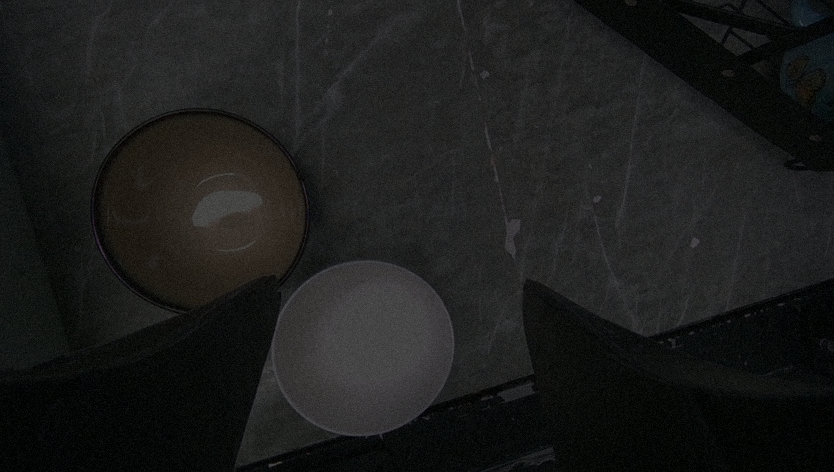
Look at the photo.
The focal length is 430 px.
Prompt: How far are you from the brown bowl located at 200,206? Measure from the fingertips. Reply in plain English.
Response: Around 211 mm, I'd say.

